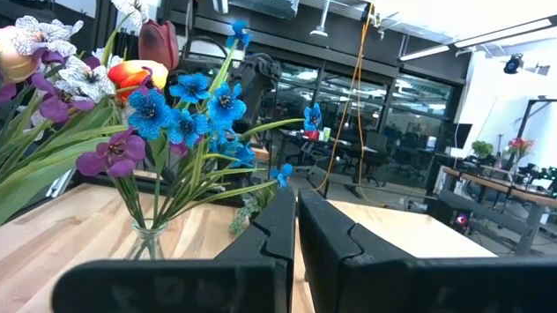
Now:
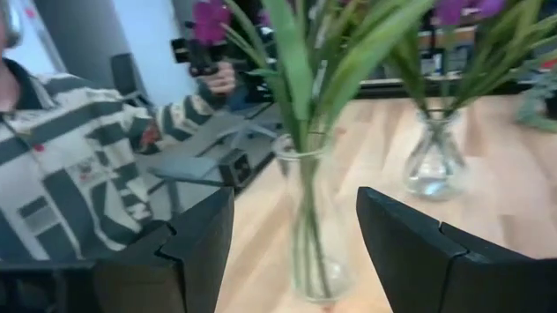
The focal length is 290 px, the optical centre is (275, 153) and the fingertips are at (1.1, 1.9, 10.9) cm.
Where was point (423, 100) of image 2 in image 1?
[139, 209]
